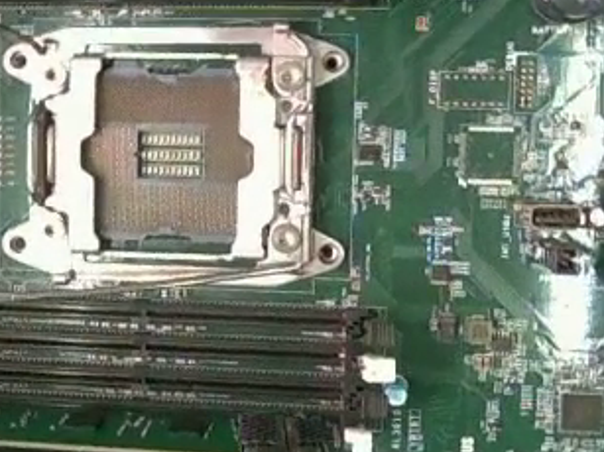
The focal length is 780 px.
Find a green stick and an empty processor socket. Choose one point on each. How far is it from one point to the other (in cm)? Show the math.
Green stick: pixel (52, 427), depth ≈ 23.8 cm
Empty processor socket: pixel (170, 152), depth ≈ 23.0 cm
Difference across the image ≈ 9.2 cm
Depth difference = 23.8 - 23.0 = 0.8 cm
Total distance = √(difference across the image² + depth difference²) = √(9.2² + 0.8²) = 9.2 cm
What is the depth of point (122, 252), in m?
0.230
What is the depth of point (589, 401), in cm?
22.3
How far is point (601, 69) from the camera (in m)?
0.218
